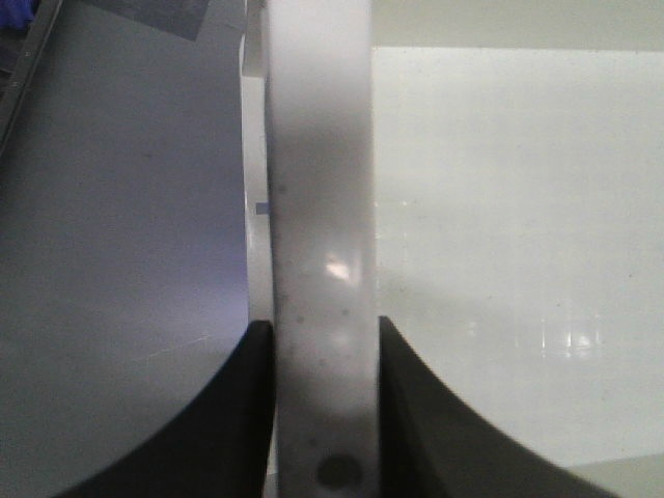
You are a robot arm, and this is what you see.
Prompt: Report the point-to-point distance between the surface at (352, 121) and the surface at (576, 470). Round it. Spell it out.
Response: Twenty-four centimetres

Prompt: Determine the distance from the surface at (425, 173) to the surface at (624, 443). Round it. Spell it out.
Response: Twenty-one centimetres

Prompt: What's the camera's distance to the surface at (449, 346)? Round it. Spell it out.
Response: Thirty centimetres

Prompt: Which of the surface at (352, 121) and the surface at (425, 173) is at the greater distance from the camera?
Response: The surface at (425, 173)

